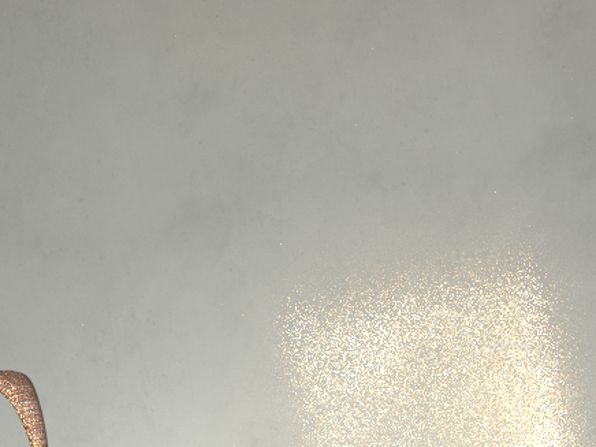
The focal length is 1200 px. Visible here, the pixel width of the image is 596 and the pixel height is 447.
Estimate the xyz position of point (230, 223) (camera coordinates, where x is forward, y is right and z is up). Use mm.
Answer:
(4345, -242, -4)

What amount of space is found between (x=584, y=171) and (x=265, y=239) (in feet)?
3.70

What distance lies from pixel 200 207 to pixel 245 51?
577 millimetres

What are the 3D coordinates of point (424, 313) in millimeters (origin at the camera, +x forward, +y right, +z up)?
(4160, 439, -315)

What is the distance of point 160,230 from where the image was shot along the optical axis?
4398 mm

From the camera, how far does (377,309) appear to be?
419 centimetres

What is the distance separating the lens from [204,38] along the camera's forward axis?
443cm

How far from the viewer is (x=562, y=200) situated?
4.10 metres

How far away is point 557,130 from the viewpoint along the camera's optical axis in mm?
4126

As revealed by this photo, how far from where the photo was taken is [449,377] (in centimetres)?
412

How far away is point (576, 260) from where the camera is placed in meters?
4.07

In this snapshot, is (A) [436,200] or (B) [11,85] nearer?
(A) [436,200]

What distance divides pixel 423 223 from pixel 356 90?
52 centimetres

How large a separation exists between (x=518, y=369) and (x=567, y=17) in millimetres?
1199

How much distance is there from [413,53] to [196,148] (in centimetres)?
84

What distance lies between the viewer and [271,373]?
426 centimetres

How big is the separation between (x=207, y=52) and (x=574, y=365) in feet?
5.60

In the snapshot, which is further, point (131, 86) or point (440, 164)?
point (131, 86)

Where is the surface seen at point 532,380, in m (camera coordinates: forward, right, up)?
(4.06, 0.80, -0.54)

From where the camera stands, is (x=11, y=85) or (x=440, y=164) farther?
(x=11, y=85)

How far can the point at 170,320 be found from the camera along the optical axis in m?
4.36
